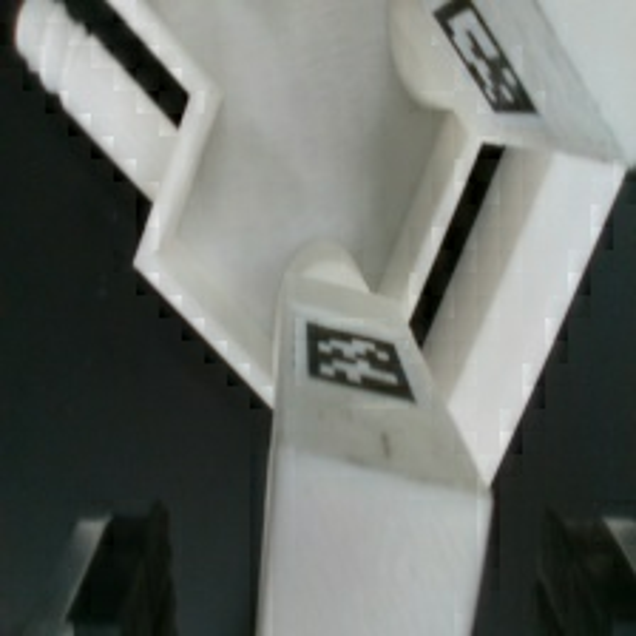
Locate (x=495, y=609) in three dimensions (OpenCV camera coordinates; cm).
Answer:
(6.8, 6.6, 17.9)

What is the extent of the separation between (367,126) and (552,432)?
96 millimetres

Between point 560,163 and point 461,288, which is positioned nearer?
point 560,163

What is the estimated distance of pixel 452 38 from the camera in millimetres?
96

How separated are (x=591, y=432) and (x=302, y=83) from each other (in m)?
0.13

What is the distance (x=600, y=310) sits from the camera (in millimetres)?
164

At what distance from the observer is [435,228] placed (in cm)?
12.5

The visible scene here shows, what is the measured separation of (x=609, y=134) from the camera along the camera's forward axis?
0.07 metres

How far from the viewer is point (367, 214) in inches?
5.90

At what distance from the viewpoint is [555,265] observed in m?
0.13

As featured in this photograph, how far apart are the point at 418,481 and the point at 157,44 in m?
0.09

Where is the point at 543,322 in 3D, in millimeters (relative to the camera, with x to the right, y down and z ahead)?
(64, 2, 131)

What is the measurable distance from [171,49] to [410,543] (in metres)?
0.09

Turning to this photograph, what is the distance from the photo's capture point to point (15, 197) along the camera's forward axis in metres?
0.14

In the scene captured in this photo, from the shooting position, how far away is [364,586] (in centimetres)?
6.3

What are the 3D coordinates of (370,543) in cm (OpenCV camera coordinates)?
(0.7, 1.8, 6.3)

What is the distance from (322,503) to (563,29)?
5.0cm

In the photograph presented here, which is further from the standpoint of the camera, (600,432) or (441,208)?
(600,432)

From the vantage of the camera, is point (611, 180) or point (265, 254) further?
point (265, 254)

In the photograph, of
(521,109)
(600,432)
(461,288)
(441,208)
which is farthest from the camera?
(600,432)

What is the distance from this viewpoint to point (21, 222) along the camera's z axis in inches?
5.72

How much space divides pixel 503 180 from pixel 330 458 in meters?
0.10

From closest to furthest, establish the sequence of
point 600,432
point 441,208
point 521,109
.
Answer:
point 521,109 → point 441,208 → point 600,432
